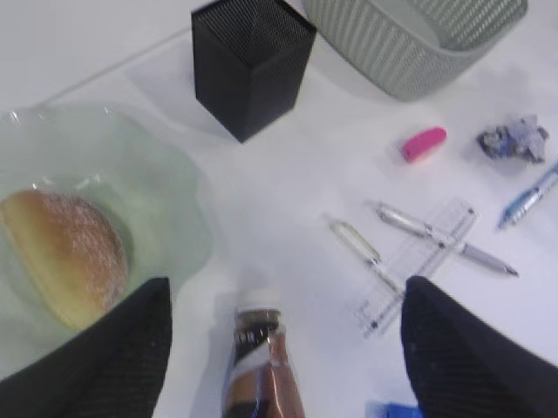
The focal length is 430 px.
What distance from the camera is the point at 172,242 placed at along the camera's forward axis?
360mm

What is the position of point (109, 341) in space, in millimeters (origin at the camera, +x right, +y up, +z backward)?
(-33, -29, -84)

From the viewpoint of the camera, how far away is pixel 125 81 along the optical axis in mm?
422

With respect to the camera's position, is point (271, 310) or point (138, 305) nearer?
point (138, 305)

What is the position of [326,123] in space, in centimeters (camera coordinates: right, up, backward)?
(4.8, 7.3, -43.8)

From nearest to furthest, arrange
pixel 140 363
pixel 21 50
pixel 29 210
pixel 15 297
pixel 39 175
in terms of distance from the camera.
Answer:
pixel 140 363
pixel 29 210
pixel 15 297
pixel 39 175
pixel 21 50

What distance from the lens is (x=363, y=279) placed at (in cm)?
37.3

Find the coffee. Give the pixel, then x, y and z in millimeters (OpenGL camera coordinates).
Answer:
(261,367), at (-12, -116, -289)

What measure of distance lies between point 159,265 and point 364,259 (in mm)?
174

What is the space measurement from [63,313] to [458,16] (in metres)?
0.50

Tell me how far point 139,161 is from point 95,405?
30.8cm

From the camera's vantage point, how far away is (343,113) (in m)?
0.45

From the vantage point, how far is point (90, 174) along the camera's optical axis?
0.37 metres

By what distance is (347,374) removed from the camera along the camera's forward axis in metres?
0.34

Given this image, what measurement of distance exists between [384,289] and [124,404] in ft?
1.01

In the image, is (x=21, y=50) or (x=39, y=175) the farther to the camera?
(x=21, y=50)

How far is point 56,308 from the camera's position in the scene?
0.29 m

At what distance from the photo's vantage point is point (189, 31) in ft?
1.51
